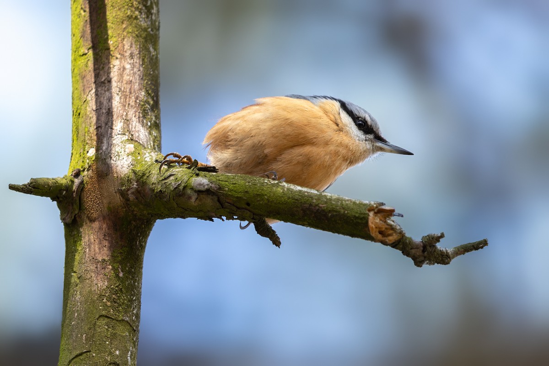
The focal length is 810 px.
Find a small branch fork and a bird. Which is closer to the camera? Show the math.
Small branch fork: pixel (253, 206), depth ≈ 34.1 cm
Bird: pixel (294, 140), depth ≈ 43.5 cm
Comparison: 34.1 < 43.5
Closer: small branch fork
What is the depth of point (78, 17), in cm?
43.4
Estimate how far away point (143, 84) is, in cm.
42.4
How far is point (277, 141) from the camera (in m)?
0.432
